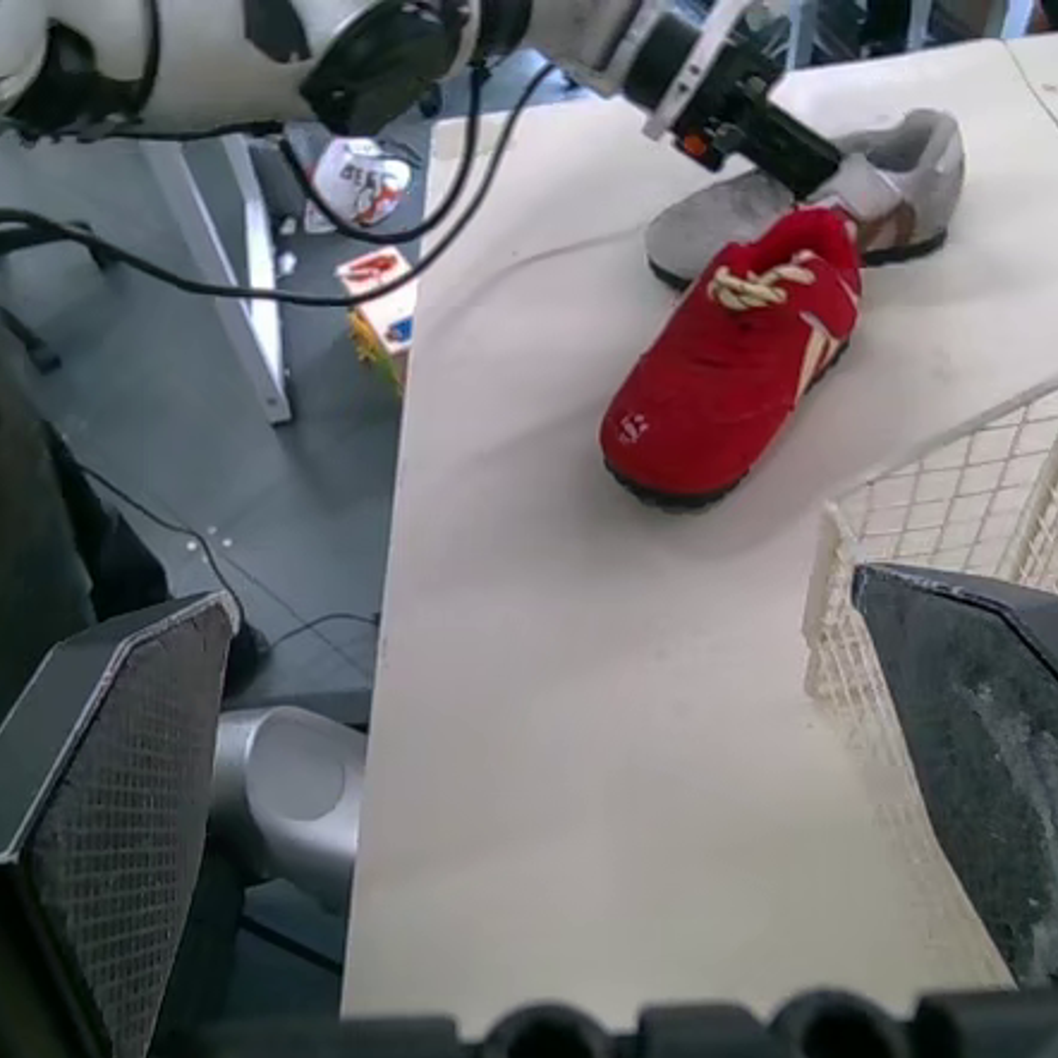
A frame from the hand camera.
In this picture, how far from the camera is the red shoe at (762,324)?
40.4 centimeters

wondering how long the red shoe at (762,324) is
15.5 centimeters

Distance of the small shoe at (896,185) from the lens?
44.5 centimeters

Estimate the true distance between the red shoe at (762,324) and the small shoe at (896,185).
11.7 centimeters

